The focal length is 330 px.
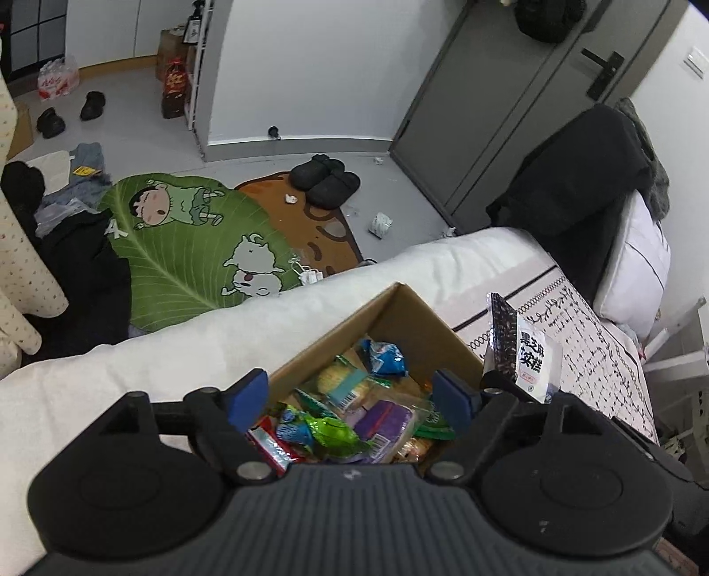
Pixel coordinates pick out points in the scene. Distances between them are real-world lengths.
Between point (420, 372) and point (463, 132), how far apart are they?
119.2 cm

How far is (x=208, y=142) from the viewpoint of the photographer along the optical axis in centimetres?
101.7

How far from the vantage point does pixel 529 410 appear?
85 millimetres

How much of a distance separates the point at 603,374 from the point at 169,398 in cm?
65.9

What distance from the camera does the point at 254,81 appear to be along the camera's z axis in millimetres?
910

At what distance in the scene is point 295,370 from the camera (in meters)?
0.234

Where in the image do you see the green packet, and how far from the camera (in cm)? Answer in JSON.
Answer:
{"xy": [330, 432], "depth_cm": 24.1}

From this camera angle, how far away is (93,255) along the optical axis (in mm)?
636

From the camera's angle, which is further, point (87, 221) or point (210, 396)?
point (87, 221)

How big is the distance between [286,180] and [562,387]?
1.069 metres

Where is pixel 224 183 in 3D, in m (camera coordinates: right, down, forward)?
(-0.438, -0.390, 1.036)

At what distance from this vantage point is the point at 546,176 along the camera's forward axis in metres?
0.525

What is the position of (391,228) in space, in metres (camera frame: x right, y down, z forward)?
(0.149, -0.249, 1.206)

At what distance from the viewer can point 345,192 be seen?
3.796 feet

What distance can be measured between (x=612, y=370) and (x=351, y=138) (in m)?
1.319

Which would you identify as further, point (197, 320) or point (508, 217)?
point (508, 217)

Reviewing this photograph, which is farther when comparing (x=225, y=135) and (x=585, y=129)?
(x=225, y=135)

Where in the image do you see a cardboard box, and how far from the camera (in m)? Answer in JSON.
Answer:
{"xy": [411, 317], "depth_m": 0.310}

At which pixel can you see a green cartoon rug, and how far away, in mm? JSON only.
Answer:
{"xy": [186, 247], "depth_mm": 843}

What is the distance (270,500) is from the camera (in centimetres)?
5.0
